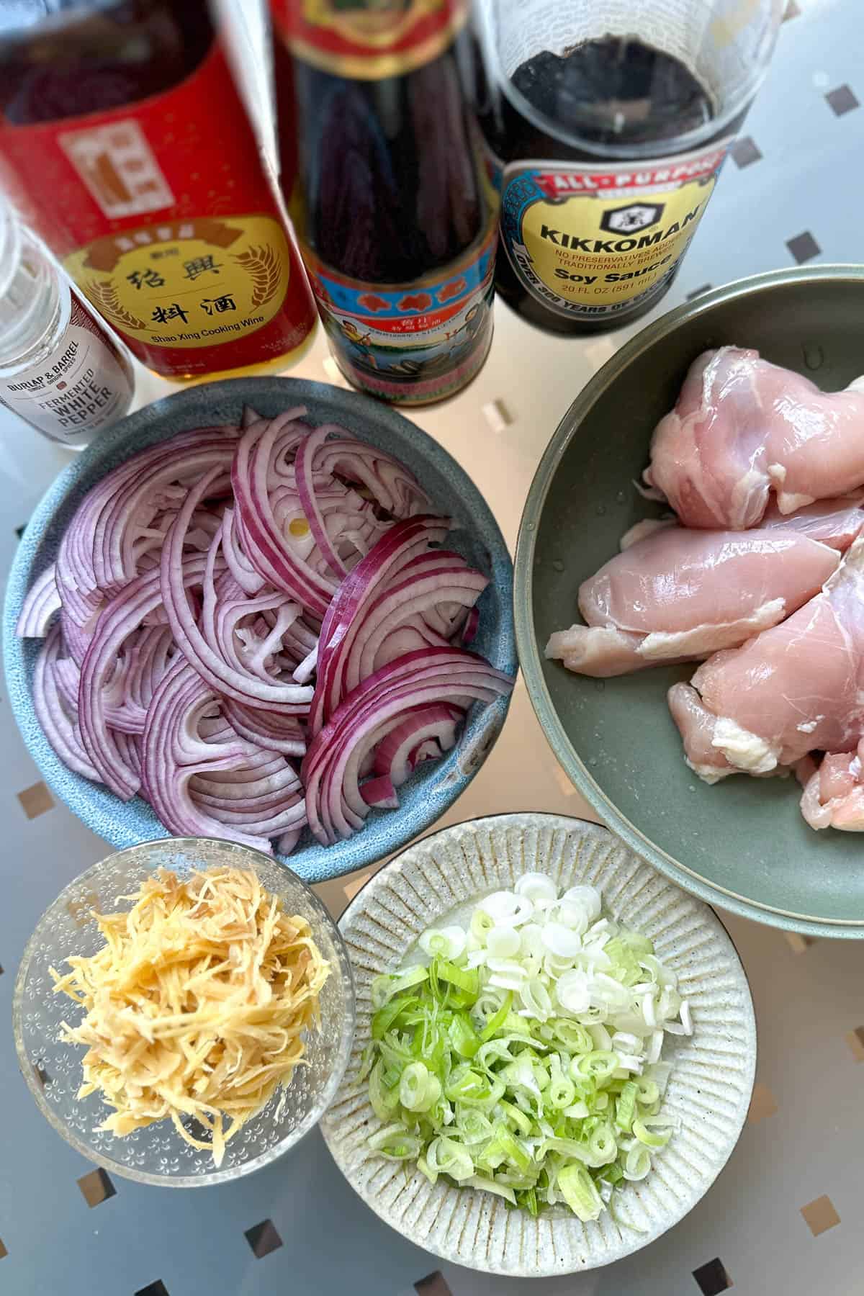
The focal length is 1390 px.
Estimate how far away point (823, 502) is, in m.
0.456
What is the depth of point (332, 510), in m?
0.448
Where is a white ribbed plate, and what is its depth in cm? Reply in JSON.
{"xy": [695, 1059], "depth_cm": 44.5}
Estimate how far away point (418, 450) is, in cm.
44.7
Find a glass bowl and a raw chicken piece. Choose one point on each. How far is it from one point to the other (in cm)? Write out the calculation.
Glass bowl: at (65, 1058), depth: about 42.3 cm
Raw chicken piece: at (693, 594), depth: about 44.3 cm
Difference in the image plane: about 24.0 cm
Depth difference = 44.3 - 42.3 = 2.0 cm
Total distance = sqrt(difference in the image plane^2 + depth difference^2) = sqrt(24.0^2 + 2.0^2) = 24.1 cm
